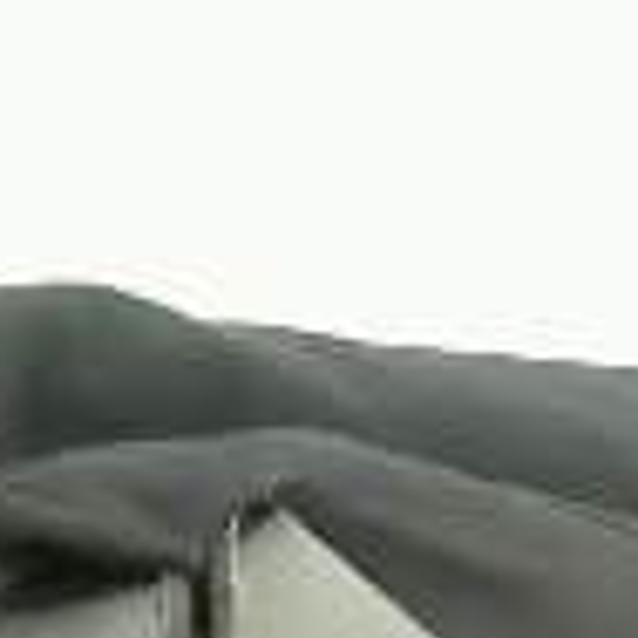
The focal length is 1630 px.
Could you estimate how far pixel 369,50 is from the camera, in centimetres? 24.7 centimetres
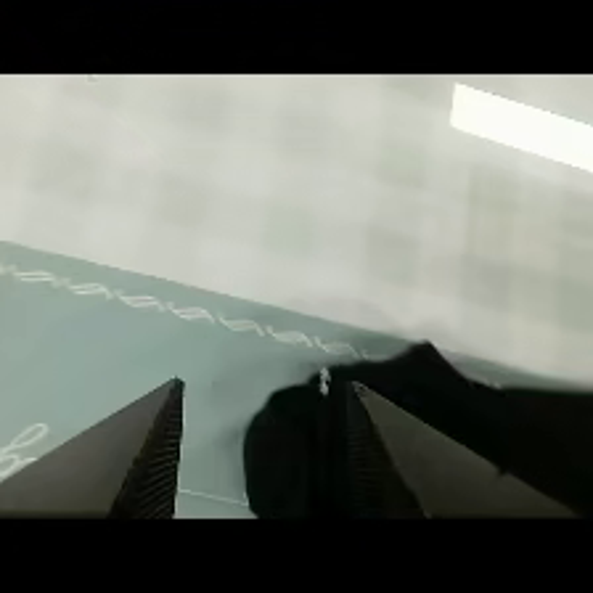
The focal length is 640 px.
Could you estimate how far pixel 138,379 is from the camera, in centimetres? 41.5 centimetres
